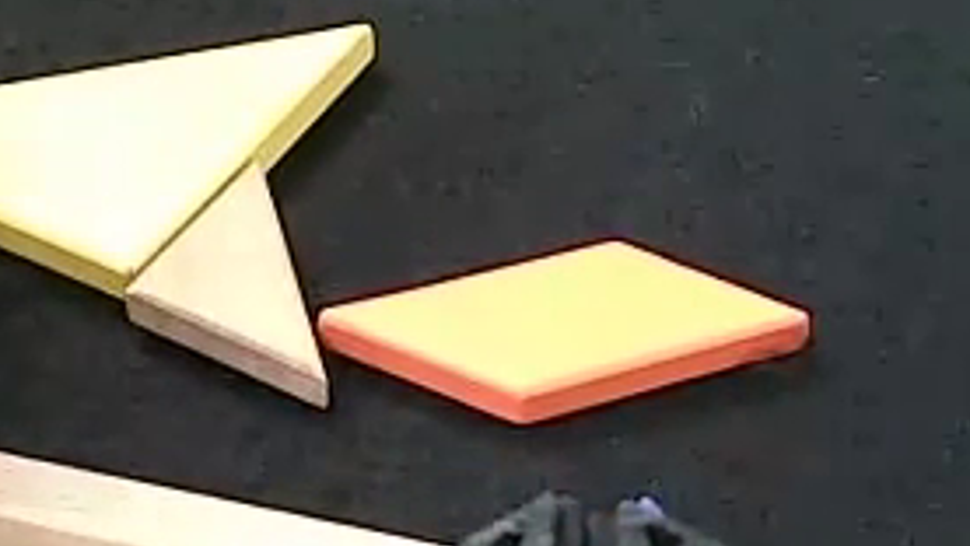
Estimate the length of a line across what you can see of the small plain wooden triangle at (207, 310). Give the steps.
Actual span ~ 2.2 cm
Edges: (151, 328), (295, 284)
Span in pixels = sqrt((295 - 151)**2 + (328 - 284)**2) = 151 px
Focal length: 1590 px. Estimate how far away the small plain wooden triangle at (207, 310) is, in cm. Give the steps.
Depth = focal length * actual span / span in pixels = 1590 * 2.2 / 151 = 23.2 cm
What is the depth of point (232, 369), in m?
0.24
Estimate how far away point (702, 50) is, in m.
0.30
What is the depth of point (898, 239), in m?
0.27
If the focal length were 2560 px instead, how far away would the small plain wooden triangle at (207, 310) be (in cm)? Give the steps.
Depth = focal length * actual span / span in pixels = 2560 * 2.2 / 151 = 37.3 cm
